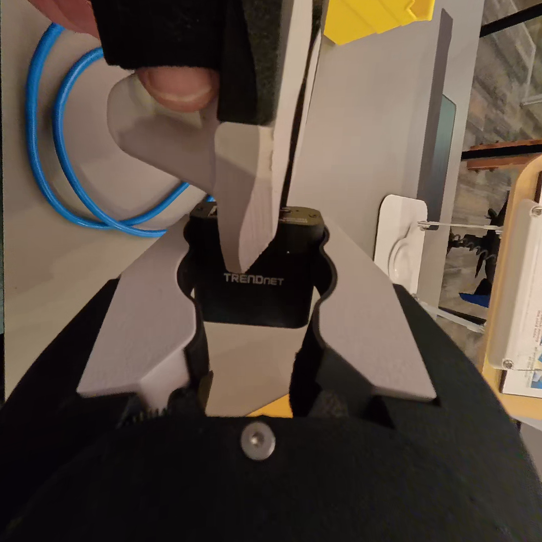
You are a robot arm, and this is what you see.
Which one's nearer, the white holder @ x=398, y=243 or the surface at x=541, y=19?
The white holder @ x=398, y=243 is closest.
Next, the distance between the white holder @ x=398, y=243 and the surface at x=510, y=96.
roughly 144.6 inches
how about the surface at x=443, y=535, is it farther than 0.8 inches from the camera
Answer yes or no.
yes
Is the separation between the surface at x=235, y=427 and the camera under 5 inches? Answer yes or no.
yes
